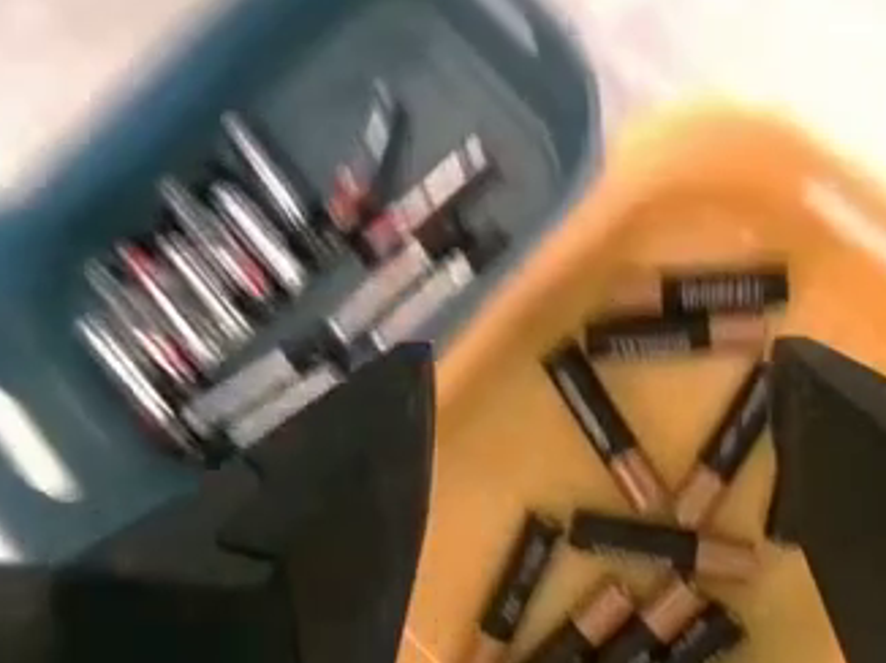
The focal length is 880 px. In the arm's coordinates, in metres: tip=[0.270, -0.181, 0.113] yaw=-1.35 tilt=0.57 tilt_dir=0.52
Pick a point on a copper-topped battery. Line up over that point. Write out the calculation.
Copper-topped battery: at (569, 368)
Spot straight below the gripper: (649, 395)
Gap right in the picture ≈ -0.019 m
Gap up in the picture ≈ 0.006 m
Picture right, in the arm's axes = (cos(yaw), sin(yaw)) = (cos(-1.35), sin(-1.35)) = (0.219, -0.976)
Picture up, in the arm's axes = (-sin(yaw), cos(yaw)) = (0.976, 0.219)
Move = gap right · picture right + gap up · picture up = -0.019 · (0.219, -0.976) + 0.006 · (0.976, 0.219) = (0.002, 0.020) m
Goal = tip + move = (0.270, -0.181) + (0.002, 0.020) = (0.272, -0.161) m
Length of the move = √(0.002² + 0.020²) = 0.02010 m
Lined up to begin with (within 0.02 m)? 0.02010 ≥ 0.02, so no
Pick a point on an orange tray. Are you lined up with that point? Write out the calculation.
Orange tray: at (721, 188)
Spot straight below the gripper: (649, 395)
Gap right in the picture ≈ 0.019 m
Gap up in the picture ≈ 0.046 m
Picture right, in the arm's axes = (cos(yaw), sin(yaw)) = (cos(-1.35), sin(-1.35)) = (0.219, -0.976)
Picture up, in the arm's axes = (-sin(yaw), cos(yaw)) = (0.976, 0.219)
Move = gap right · picture right + gap up · picture up = 0.019 · (0.219, -0.976) + 0.046 · (0.976, 0.219) = (0.049, -0.008) m
Goal = tip + move = (0.270, -0.181) + (0.049, -0.008) = (0.319, -0.189) m
Length of the move = √(0.049² + (-0.008)²) = 0.050 m
Lined up (within 0.02 m)? 0.050 ≥ 0.02, so no
